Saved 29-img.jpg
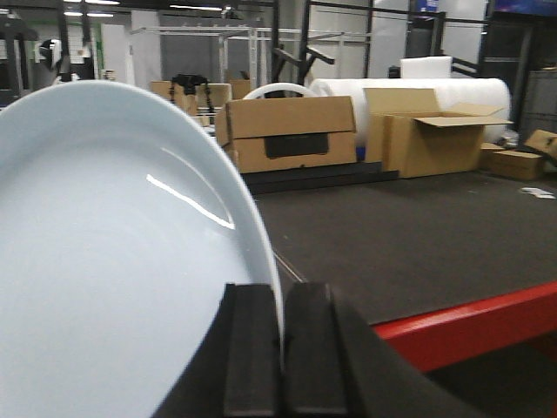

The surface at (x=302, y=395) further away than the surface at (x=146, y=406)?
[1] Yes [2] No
2
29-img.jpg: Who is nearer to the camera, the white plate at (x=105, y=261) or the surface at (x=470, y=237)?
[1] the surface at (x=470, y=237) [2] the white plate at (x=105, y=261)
2
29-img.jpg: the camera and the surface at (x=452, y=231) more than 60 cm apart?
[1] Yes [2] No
1
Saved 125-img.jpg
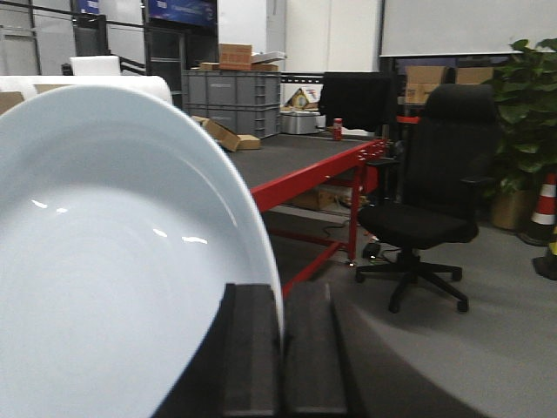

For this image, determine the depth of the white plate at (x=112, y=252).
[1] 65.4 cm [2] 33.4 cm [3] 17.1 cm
3
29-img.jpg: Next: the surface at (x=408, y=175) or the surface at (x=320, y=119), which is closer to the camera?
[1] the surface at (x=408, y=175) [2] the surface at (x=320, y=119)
2
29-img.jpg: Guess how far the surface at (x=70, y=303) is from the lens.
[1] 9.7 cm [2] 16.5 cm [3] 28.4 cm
2
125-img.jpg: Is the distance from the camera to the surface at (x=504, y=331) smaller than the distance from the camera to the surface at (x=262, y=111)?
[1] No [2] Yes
2
